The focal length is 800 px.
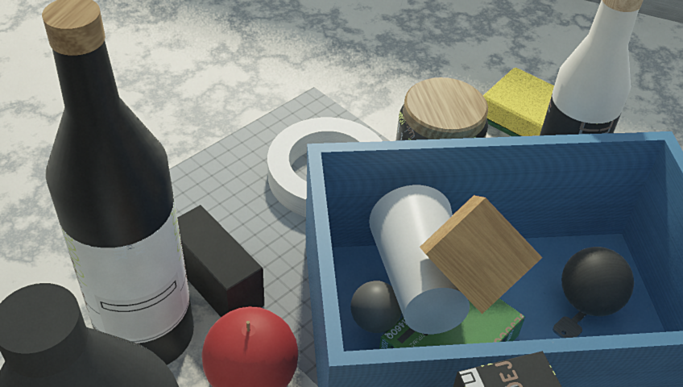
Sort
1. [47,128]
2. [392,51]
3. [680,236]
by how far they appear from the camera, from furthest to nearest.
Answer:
[392,51], [47,128], [680,236]

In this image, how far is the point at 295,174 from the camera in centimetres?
74.1

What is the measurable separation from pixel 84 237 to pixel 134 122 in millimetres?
82

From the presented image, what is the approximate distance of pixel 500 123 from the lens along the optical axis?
2.706 ft

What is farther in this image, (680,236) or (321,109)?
(321,109)

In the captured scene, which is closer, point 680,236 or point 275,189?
point 680,236

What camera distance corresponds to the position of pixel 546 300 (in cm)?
68.0

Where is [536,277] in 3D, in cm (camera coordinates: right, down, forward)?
(16.9, 7.3, 69.7)

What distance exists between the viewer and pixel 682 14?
975 mm

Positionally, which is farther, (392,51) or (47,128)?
(392,51)

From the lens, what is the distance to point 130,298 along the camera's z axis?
55.2cm

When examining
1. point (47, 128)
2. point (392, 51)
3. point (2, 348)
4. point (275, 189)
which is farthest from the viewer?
point (392, 51)

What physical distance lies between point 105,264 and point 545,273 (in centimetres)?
37.7

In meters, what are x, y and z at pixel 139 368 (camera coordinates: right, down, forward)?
(-0.083, 0.072, 0.329)

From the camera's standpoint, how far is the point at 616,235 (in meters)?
0.734

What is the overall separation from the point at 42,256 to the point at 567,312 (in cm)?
45.1

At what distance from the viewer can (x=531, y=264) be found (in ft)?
1.732

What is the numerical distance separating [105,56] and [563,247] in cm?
44.9

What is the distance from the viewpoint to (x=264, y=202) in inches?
29.42

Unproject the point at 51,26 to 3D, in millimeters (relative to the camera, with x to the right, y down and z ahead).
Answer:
(-152, -87, 419)

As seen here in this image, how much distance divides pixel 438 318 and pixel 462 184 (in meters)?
0.132

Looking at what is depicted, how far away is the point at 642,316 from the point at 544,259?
93 millimetres

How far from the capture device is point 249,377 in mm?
562
